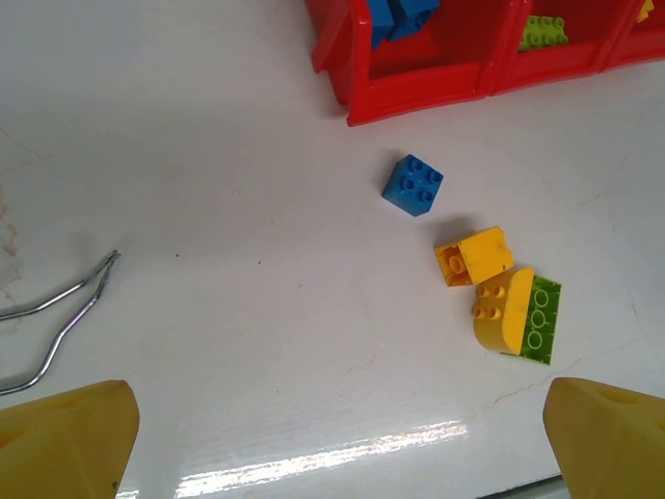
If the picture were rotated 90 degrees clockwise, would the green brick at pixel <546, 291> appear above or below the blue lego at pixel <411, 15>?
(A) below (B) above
A
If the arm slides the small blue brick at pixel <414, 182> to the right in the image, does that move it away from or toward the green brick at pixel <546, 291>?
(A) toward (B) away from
A
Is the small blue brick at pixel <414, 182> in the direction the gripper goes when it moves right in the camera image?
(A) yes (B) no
A
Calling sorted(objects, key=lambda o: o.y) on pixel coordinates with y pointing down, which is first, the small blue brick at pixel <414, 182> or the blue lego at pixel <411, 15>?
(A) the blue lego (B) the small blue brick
A
